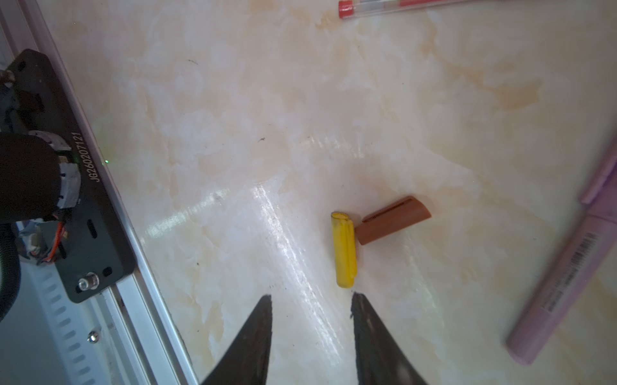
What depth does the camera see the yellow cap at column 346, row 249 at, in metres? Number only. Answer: 0.129
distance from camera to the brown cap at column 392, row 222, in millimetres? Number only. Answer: 125
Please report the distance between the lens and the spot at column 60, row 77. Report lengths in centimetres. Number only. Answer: 18.4
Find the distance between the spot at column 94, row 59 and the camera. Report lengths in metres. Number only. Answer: 0.177
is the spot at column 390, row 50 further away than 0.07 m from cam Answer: yes
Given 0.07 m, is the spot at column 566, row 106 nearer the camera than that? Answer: no
